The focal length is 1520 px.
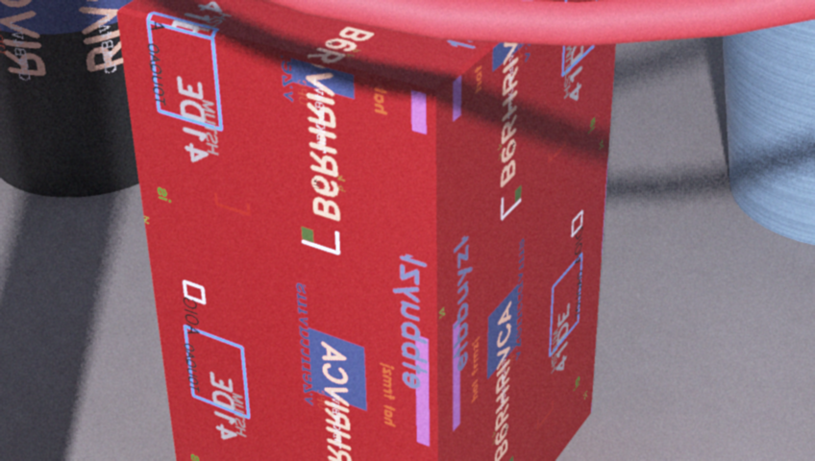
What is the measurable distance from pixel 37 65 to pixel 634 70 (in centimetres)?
20.6

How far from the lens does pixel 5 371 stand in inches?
15.47

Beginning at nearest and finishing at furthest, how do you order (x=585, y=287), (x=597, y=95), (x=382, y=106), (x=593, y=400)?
(x=382, y=106) < (x=597, y=95) < (x=585, y=287) < (x=593, y=400)

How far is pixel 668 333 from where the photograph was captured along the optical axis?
1.318ft

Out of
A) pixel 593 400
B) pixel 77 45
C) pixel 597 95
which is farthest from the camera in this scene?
pixel 77 45

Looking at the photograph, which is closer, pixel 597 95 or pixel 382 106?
pixel 382 106

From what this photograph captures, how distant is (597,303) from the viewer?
1.166 feet

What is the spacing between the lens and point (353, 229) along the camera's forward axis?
0.277 metres

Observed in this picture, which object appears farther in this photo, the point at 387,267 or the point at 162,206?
the point at 162,206

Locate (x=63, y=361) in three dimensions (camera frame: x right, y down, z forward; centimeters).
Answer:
(-8.9, 3.4, 39.6)

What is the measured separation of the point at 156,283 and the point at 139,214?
0.144 m

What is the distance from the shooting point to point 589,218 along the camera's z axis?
0.334 m

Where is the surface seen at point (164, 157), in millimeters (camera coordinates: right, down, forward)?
(-47, -14, 294)

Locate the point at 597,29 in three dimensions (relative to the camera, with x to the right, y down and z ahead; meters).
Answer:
(0.022, -0.024, 0.178)

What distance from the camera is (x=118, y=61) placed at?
0.445 meters

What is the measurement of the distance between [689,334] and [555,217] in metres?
0.101

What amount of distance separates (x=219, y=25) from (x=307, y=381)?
0.075 meters

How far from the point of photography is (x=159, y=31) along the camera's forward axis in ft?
0.911

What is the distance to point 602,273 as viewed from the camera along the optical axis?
0.425 metres

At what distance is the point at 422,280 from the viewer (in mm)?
274

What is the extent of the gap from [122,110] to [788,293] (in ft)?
0.656

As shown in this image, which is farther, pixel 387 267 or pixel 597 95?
pixel 597 95

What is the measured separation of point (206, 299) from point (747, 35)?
0.593ft
